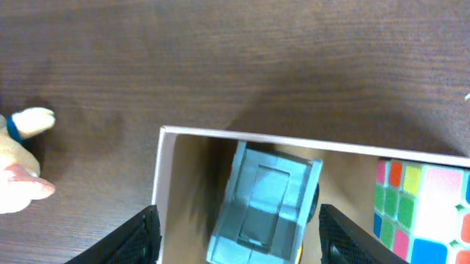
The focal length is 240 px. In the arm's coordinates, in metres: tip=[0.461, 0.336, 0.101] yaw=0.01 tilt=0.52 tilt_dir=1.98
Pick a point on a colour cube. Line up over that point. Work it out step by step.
Colour cube: pixel (421, 216)
Where the gripper would land: (248, 196)
Error right in the picture ≈ 0.090 m
Error up in the picture ≈ -0.008 m
Picture right, in the arm's axes = (cos(yaw), sin(yaw)) = (cos(0.01), sin(0.01)) = (1.000, 0.010)
Picture up, in the arm's axes = (-sin(yaw), cos(yaw)) = (-0.010, 1.000)
Move = error right · picture right + error up · picture up = 0.090 · (1.000, 0.010) + (-0.008) · (-0.010, 1.000) = (0.090, -0.007) m
New position = tip + move = (0.461, 0.336) + (0.090, -0.007) = (0.551, 0.329) m
Distance to move = √(0.090² + (-0.007)²) = 0.090 m
Lined up already (within 0.02 m)? 0.090 ≥ 0.02, so no
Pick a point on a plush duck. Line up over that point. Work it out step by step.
Plush duck: pixel (23, 187)
Where the gripper would land: (248, 196)
Error right in the picture ≈ -0.181 m
Error up in the picture ≈ -0.007 m, after correcting for the viewing angle (in raw pixels, the point is above the landing spot)
Picture right, in the arm's axes = (cos(yaw), sin(yaw)) = (cos(0.01), sin(0.01)) = (1.000, 0.010)
Picture up, in the arm's axes = (-sin(yaw), cos(yaw)) = (-0.010, 1.000)
Move = error right · picture right + error up · picture up = -0.181 · (1.000, 0.010) + (-0.007) · (-0.010, 1.000) = (-0.181, -0.009) m
New position = tip + move = (0.461, 0.336) + (-0.181, -0.009) = (0.280, 0.327) m
Distance to move = √((-0.181)² + (-0.009)²) = 0.181 m
Lined up already (within 0.02 m)? 0.181 ≥ 0.02, so no
